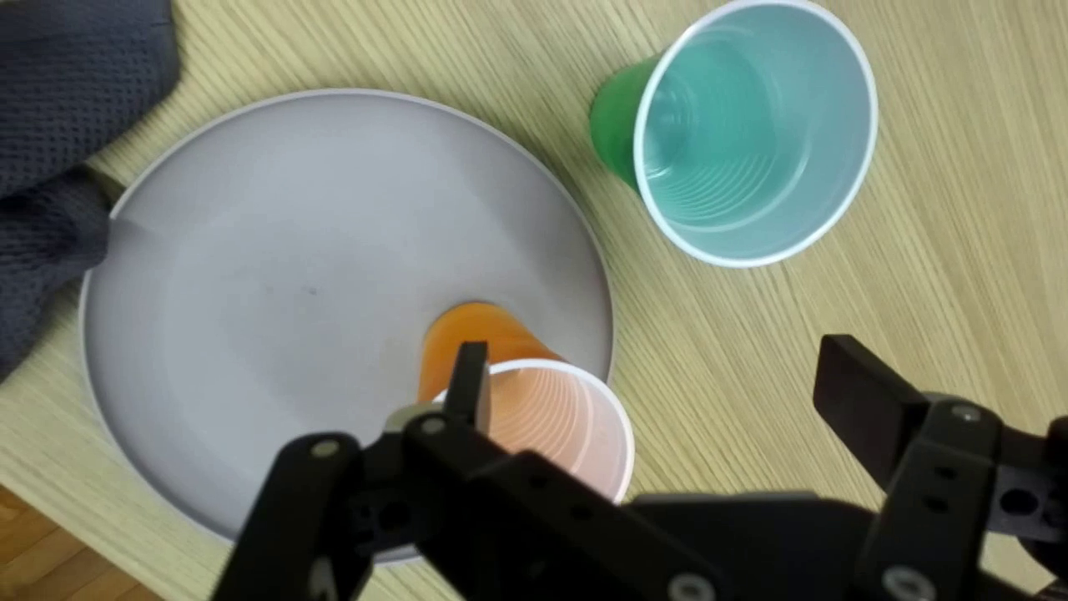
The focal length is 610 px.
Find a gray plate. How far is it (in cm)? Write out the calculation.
Location: (346, 211)
Endpoints: (90, 386), (561, 185)
Size in pixels = sqrt((561 - 90)^2 + (386 - 185)^2) = 512 px
Actual size ≈ 25.6 cm
Distance from the camera = focal length * actual size / size in pixels = 610 * 25.6 / 512 = 30.5 cm
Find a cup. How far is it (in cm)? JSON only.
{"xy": [736, 122], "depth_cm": 28.1}
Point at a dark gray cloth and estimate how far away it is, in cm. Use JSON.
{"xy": [87, 48], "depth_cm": 24.9}
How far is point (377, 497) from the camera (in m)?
0.112
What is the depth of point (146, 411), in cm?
31.6
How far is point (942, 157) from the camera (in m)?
0.359
